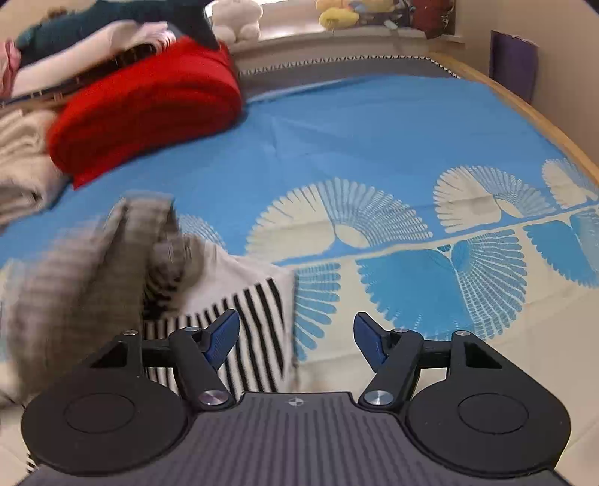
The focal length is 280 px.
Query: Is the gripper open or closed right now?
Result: The gripper is open.
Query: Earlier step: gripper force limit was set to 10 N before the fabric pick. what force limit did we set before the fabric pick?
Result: 10 N
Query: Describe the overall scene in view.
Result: The wrist camera looks over a bed covered with a blue and cream sheet with a fan-like pattern. Folded fabrics, including a bright red one, are stacked at the left, and a blurry greyish cloth sits over striped fabric nearer the camera. Some soft toys are along the ledge at the back.
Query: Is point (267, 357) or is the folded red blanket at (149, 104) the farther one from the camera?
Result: The folded red blanket at (149, 104).
